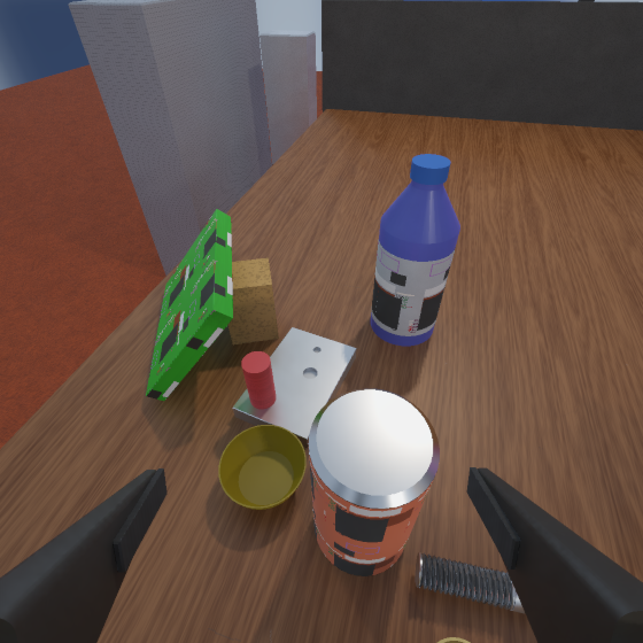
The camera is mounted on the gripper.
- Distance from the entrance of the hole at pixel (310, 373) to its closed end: 0.5 centimeters
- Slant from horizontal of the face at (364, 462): 0 deg
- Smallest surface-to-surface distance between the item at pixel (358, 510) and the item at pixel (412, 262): 15.0 centimeters
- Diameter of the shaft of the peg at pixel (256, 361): 2.3 centimeters
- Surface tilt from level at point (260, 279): 1 deg
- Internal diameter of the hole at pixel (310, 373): 1.4 centimeters
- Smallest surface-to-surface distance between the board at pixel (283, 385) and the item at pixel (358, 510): 3.8 centimeters
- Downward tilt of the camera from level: 44 deg
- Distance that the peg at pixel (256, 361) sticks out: 4.9 centimeters
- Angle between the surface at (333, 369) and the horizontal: 0 deg
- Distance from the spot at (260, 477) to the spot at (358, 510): 14.3 centimeters
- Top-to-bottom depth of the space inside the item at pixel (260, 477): 2.3 centimeters
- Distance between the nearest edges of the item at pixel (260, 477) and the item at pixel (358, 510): 1.3 centimeters
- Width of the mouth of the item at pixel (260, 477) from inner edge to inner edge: 6.2 centimeters
